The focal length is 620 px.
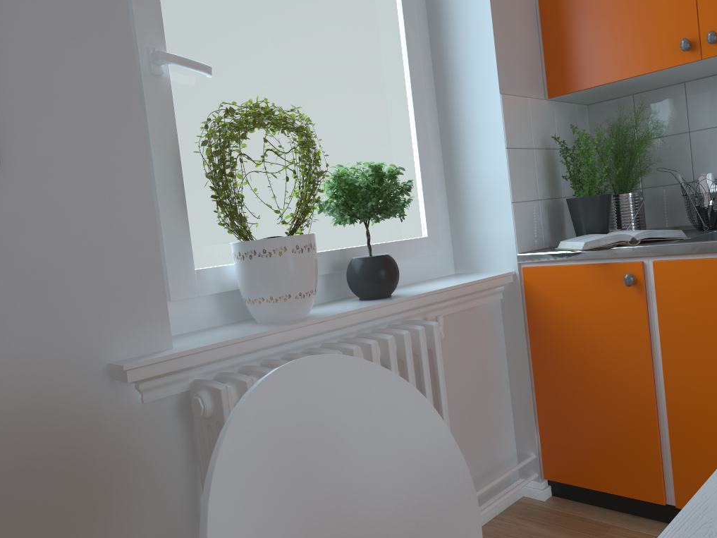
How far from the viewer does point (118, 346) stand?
1239 millimetres

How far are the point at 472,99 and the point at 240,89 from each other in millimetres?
909

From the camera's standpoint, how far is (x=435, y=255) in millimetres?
2281

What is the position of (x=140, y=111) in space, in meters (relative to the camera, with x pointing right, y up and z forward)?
(-0.46, 0.33, 1.29)

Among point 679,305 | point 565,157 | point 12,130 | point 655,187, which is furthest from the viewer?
point 655,187

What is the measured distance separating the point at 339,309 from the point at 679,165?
1.55 meters

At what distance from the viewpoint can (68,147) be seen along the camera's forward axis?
1.18m

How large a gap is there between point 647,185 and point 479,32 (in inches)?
36.6

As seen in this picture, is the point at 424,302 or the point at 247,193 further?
the point at 424,302

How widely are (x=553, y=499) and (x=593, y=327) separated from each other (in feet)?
2.12

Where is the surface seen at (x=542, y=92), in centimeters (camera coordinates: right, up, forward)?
(69, 66, 235)

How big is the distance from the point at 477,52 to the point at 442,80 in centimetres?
17

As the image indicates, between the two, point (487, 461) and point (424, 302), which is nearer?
point (424, 302)

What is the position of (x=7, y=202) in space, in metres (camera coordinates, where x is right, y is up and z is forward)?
(-0.63, 0.12, 1.10)

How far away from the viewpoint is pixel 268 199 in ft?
5.69

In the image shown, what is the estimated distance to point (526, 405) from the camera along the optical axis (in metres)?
2.22

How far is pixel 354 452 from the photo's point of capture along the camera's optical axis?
72 centimetres

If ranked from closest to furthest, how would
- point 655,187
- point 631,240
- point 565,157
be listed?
point 631,240, point 565,157, point 655,187

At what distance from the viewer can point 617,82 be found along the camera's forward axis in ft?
7.23

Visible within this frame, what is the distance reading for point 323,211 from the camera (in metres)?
1.85

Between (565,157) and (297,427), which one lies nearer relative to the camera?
(297,427)

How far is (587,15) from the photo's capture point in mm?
2212

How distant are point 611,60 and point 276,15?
118cm
